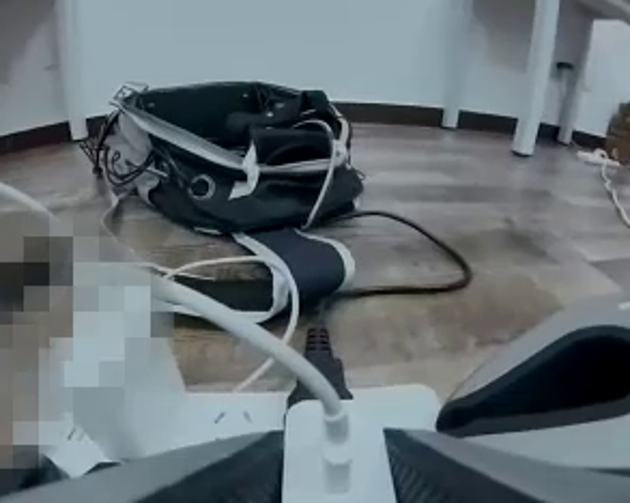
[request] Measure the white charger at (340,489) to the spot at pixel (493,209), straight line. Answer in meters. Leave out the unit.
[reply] 0.529
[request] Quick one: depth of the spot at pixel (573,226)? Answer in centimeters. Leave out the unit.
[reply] 45.0
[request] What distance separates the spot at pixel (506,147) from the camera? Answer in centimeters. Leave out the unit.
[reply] 107.5
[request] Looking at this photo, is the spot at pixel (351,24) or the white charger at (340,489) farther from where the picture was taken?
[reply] spot at pixel (351,24)
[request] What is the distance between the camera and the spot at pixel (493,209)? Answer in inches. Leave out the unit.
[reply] 19.6
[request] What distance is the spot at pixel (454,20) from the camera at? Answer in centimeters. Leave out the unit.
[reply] 121.2
